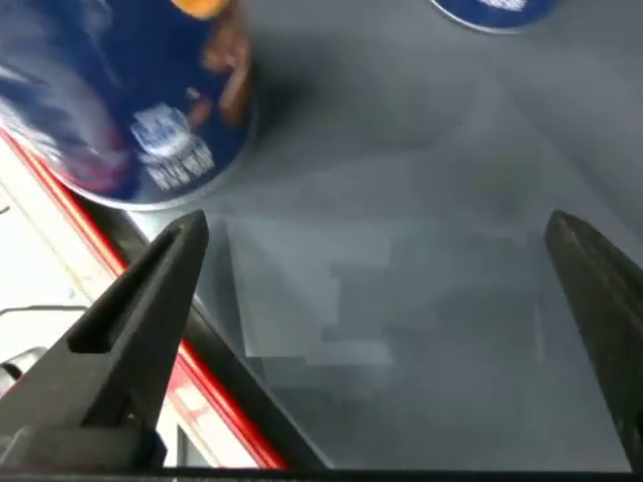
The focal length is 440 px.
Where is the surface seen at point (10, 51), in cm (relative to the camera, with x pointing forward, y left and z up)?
(6.3, 4.4, 2.7)

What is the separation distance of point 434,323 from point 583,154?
89mm

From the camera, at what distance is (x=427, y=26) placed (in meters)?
0.164

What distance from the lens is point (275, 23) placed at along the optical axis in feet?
0.516

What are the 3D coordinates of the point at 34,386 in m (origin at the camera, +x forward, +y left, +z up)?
(0.071, 0.045, -0.023)

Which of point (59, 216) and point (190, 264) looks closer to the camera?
point (190, 264)

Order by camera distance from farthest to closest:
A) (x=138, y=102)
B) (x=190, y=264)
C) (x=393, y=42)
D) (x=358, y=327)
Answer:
(x=393, y=42) → (x=358, y=327) → (x=190, y=264) → (x=138, y=102)

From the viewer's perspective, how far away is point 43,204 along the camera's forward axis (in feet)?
0.485

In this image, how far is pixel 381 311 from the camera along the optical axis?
13.4cm

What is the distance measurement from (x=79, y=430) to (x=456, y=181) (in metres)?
0.127

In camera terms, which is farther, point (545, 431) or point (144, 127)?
point (545, 431)

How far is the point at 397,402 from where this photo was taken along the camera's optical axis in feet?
0.422

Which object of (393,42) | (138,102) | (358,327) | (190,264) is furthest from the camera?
(393,42)

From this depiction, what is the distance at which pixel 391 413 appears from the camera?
128 millimetres

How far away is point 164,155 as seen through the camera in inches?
4.06

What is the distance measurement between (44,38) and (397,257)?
105 mm

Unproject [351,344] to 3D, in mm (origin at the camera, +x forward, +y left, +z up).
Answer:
(130, -9, -31)

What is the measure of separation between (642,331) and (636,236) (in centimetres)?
9.8

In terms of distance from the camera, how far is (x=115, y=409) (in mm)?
74

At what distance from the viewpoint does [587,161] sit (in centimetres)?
16.0

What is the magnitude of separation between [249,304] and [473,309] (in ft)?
0.231

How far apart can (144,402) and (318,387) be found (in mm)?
55
